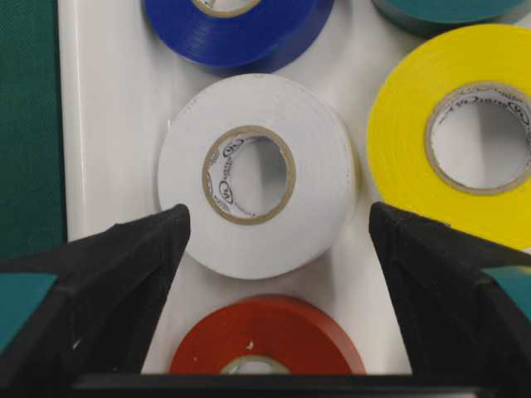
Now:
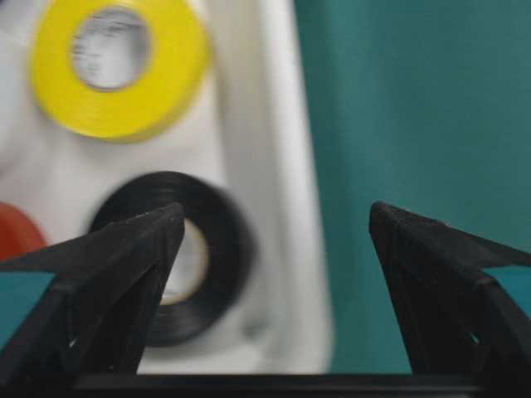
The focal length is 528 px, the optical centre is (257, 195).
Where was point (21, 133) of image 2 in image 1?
[341, 227]
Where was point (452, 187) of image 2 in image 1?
out of view
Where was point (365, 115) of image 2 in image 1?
out of view
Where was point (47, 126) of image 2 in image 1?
[361, 213]
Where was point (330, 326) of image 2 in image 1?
out of view
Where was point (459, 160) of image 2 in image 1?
out of view
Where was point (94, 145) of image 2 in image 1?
hidden
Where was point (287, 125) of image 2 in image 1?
out of view
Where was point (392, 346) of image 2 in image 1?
out of view
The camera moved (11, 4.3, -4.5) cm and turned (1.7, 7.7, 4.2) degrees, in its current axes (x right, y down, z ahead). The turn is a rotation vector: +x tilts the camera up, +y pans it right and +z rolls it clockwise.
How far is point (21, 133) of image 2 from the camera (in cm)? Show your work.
Same point in image 1: (341, 227)
Lens distortion: small
Without the rotation = (341, 227) rotated by (-1.7, -7.7, -4.2) degrees = (272, 239)
Shift in x = 272 - 21 = 251 px
Pixels from centre = 272 - 257 = 15 px
Depth = (focal length × move right - pixels from centre × move ahead) / shift = (528 × 11 - 15 × (-4.5)) / 251 = (5808 - (-67.5)) / 251 = 5875.5 / 251 = 23.4 cm
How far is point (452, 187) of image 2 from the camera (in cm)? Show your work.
Same point in image 1: out of view, so can't triangulate
Depth by eye ≈ 21.0 cm
